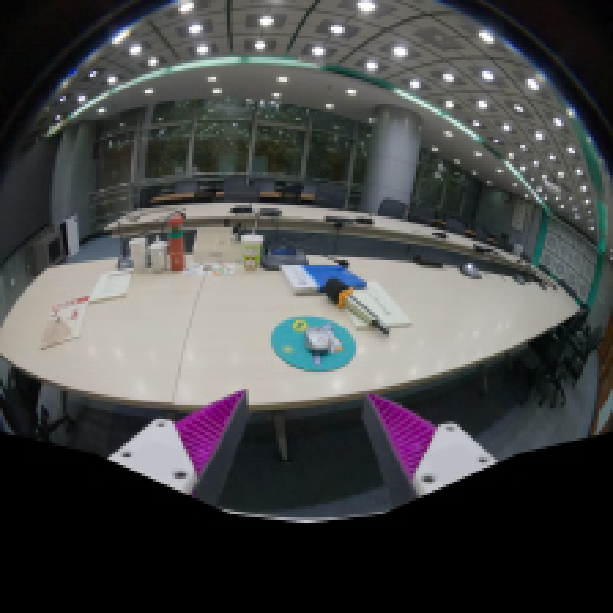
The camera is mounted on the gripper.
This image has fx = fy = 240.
camera range to the spot at pixel (425, 250) (metres): 4.23
line length the spot at pixel (327, 225) to the spot at pixel (192, 206) (metres): 1.52
3D distance between the spot at pixel (247, 452) and the spot at pixel (269, 223) (metres): 1.75
depth at the spot at pixel (269, 223) (metres): 1.98
the spot at pixel (247, 452) or the spot at pixel (461, 151) farther away: spot at pixel (461, 151)
depth reading for the spot at pixel (192, 206) (metres): 2.30
greater camera distance (the spot at pixel (327, 225), the spot at pixel (431, 376)): spot at pixel (327, 225)
